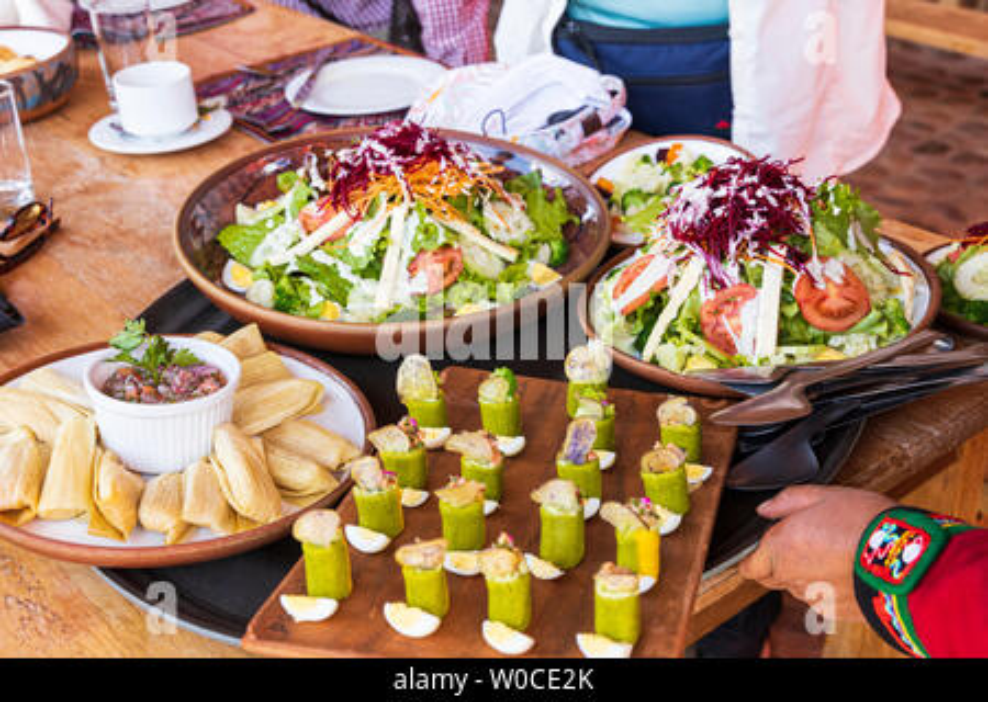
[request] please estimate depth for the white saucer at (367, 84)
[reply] about 59.7 inches
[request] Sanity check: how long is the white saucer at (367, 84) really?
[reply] about 6.2 inches
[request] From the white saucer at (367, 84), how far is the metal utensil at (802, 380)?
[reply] about 27.6 inches
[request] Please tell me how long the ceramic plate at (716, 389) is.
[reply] about 9.4 inches
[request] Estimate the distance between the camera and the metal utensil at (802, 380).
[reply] about 37.7 inches
